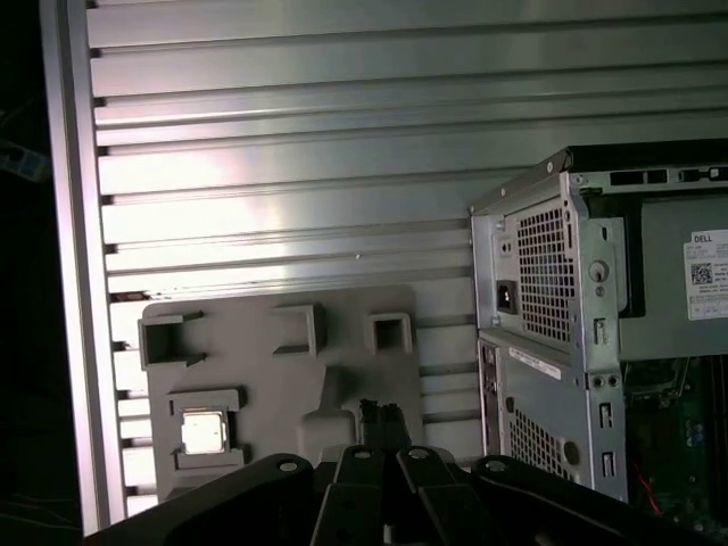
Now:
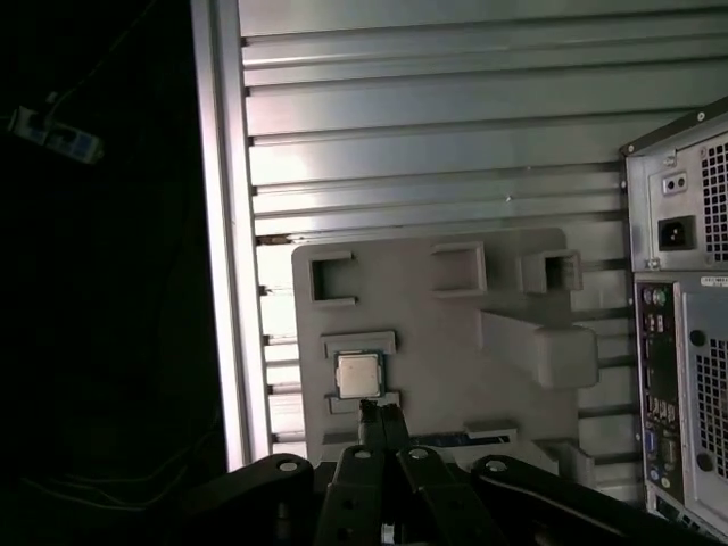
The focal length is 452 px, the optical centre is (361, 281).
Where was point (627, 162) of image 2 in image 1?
[472, 220]
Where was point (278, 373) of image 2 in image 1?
[132, 428]
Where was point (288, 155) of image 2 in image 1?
[140, 214]
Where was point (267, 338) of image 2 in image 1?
[125, 392]
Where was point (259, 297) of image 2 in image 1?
[113, 353]
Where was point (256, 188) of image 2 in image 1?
[109, 246]
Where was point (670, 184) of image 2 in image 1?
[503, 247]
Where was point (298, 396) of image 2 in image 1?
[151, 450]
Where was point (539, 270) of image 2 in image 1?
[370, 332]
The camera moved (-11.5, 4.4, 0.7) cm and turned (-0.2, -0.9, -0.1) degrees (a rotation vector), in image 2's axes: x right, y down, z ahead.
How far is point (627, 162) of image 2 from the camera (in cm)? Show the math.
Same point in image 1: (472, 220)
Lens distortion: small
Corrected for the turn = (472, 220) rotated by (0.2, 0.9, 0.1) degrees = (480, 218)
Parallax in x = 480 - 627 = -147 px
Pixels from centre = 480 - 361 = 119 px
Depth = (focal length × move right - pixels from centre × move ahead) / parallax = (452 × (-11.5) - 119 × 0.7) / (-147) = (-5198 - 83.3) / (-147) = -5281.3 / (-147) = 35.9 cm
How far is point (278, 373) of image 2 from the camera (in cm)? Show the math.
Same point in image 1: (132, 428)
Lens distortion: small
Corrected for the turn = (132, 428) rotated by (0.2, 0.9, 0.1) degrees = (141, 425)
Parallax in x = 141 - 278 = -137 px
Pixels from centre = 141 - 361 = -220 px
Depth = (focal length × move right - pixels from centre × move ahead) / parallax = (452 × (-11.5) - (-220) × 0.7) / (-137) = (-5198 - (-154)) / (-137) = -5044 / (-137) = 36.8 cm
